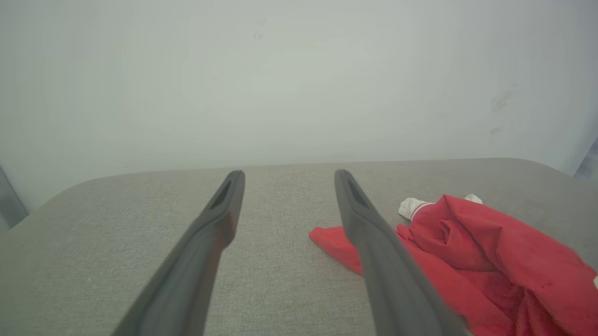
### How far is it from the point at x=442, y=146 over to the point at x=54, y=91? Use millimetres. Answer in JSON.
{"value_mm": 1047}

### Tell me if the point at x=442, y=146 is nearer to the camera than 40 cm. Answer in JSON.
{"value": false}

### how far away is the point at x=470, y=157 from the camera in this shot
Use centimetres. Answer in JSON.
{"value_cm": 74}

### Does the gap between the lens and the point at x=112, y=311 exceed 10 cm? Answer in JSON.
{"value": true}

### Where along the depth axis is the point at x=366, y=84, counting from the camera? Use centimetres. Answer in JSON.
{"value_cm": 59}

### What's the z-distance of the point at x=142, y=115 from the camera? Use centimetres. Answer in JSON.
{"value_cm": 55}

